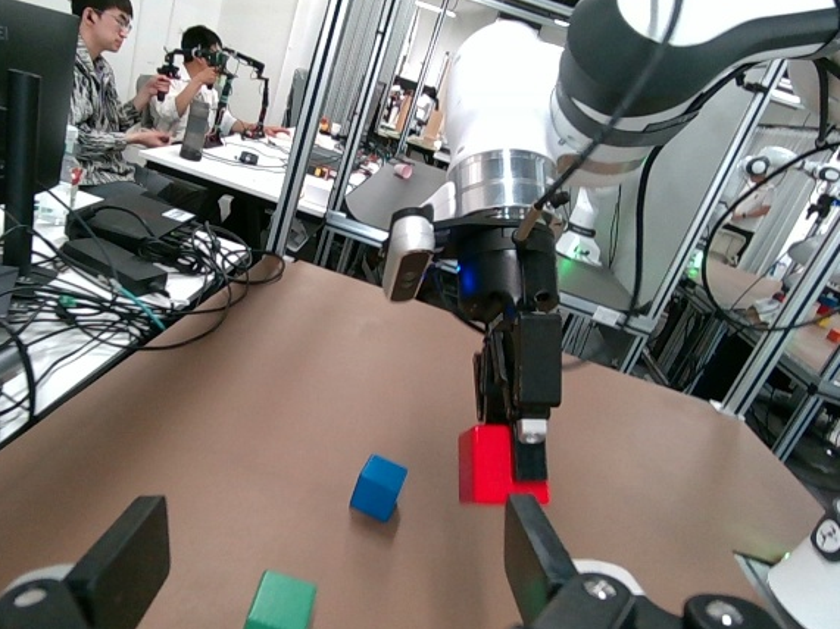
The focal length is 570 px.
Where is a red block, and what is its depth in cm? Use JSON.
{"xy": [484, 454], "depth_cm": 43.8}
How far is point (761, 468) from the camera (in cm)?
112.7
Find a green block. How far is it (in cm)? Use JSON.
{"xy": [283, 607], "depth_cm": 46.7}
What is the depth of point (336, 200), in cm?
196.7
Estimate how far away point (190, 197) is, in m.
2.08
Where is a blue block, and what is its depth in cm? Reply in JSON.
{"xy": [380, 479], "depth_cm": 65.7}
